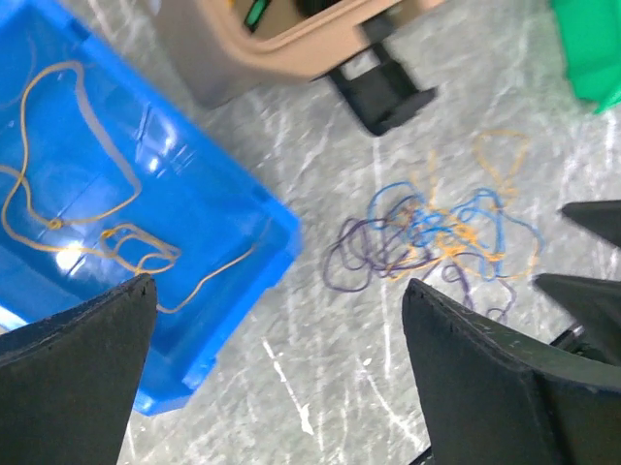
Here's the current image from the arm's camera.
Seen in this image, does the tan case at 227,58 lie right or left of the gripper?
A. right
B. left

B. left

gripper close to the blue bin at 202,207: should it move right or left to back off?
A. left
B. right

B. right

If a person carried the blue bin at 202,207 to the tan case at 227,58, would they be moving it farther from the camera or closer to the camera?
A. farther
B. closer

B. closer

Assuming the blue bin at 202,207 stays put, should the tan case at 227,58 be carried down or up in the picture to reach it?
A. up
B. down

B. down

